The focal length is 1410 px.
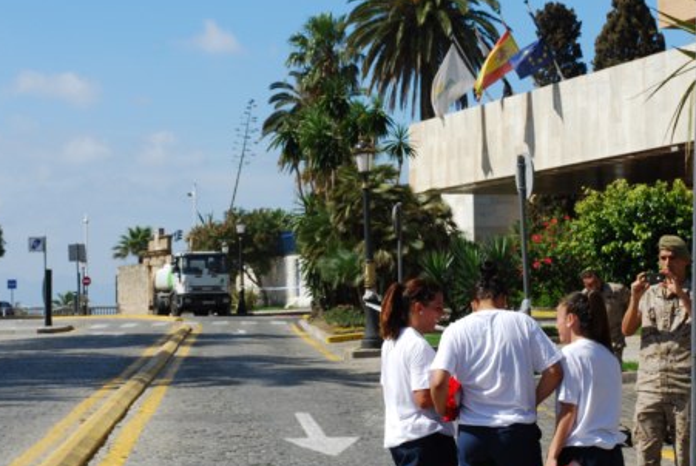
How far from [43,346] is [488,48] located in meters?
26.9

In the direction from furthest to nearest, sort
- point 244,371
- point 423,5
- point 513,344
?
1. point 423,5
2. point 244,371
3. point 513,344

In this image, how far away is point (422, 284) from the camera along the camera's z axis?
7.75 m

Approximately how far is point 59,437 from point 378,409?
4897mm

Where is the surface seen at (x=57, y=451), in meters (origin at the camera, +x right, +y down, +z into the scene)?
(-2.76, 2.07, 13.40)

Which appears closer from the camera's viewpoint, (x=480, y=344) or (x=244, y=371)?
(x=480, y=344)

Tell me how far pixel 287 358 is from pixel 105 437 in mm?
13570

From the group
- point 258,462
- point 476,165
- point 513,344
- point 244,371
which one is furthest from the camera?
point 476,165

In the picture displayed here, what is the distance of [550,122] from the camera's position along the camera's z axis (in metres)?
35.8

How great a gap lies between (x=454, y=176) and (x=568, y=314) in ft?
116

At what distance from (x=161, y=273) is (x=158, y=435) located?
55.3 metres

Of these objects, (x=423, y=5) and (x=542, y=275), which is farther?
(x=423, y=5)

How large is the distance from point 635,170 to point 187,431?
22.4m

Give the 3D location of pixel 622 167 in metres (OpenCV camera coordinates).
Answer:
(6.82, -1.64, 35.12)

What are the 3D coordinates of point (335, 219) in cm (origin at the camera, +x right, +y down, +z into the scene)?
(-40, -42, 4496)

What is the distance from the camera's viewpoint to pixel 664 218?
26893mm

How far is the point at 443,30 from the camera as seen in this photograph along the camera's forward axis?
177ft

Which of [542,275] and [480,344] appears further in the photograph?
[542,275]

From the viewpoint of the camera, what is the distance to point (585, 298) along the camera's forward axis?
7.72m

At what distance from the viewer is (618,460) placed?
7649 millimetres

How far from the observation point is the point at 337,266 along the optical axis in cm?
4159

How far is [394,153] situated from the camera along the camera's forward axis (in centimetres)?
5107

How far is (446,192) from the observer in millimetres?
44841
